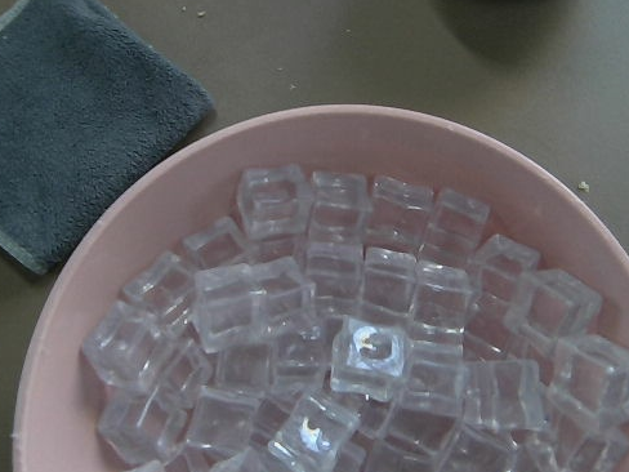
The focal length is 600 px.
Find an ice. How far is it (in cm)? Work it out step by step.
Location: (275, 196)
Opposite edges: (237, 206), (312, 197)
Apparent size = √((312 − 237)² + (206 − 197)²) = 76 px
True size ≈ 3.0 cm
Distance from the camera = focal length × true size / apparent size = 600 × 3.0 / 76 = 23.7 cm
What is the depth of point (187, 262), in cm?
23.2
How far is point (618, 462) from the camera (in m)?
0.196
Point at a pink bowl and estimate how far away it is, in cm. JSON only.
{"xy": [62, 467], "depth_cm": 18.9}
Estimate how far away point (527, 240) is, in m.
0.225
